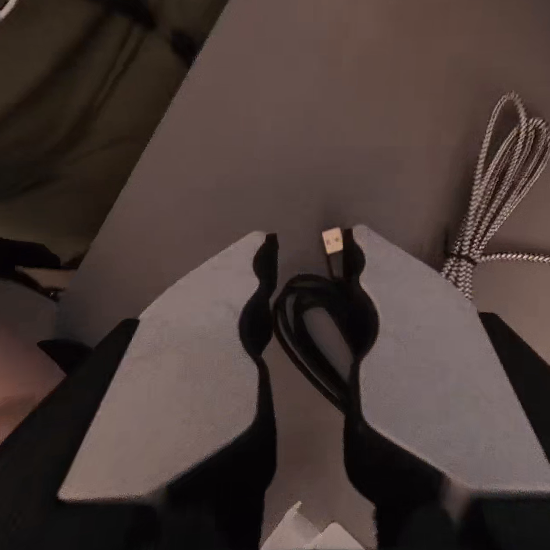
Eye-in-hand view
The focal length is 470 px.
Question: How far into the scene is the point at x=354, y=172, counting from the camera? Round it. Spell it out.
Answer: Twenty-seven centimetres

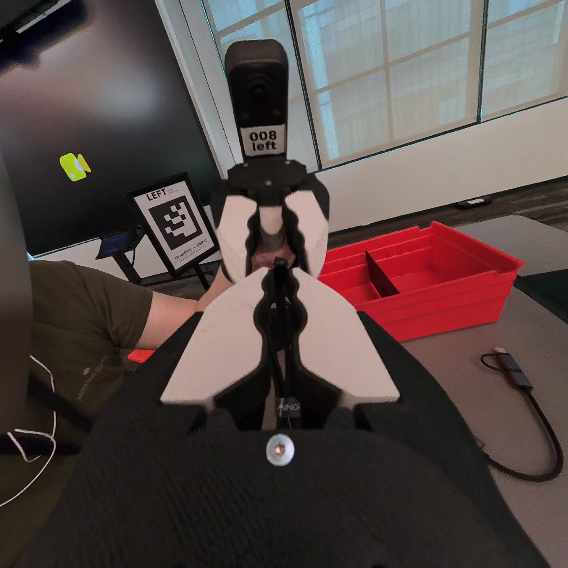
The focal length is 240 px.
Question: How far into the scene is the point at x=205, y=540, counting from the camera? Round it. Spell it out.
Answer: Four centimetres

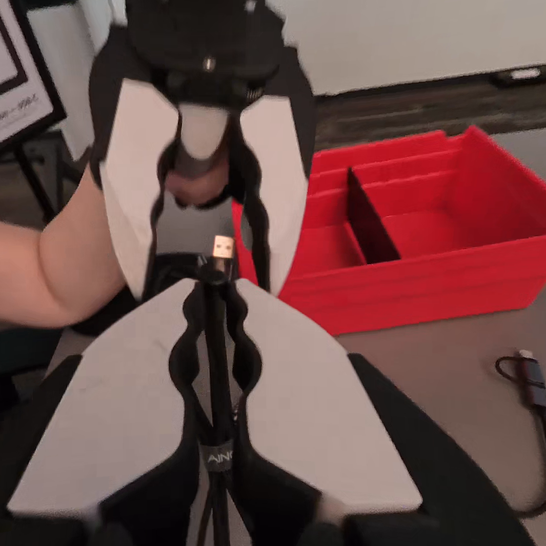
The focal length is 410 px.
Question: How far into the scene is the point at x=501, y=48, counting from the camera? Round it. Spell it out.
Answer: Two hundred seventy-eight centimetres

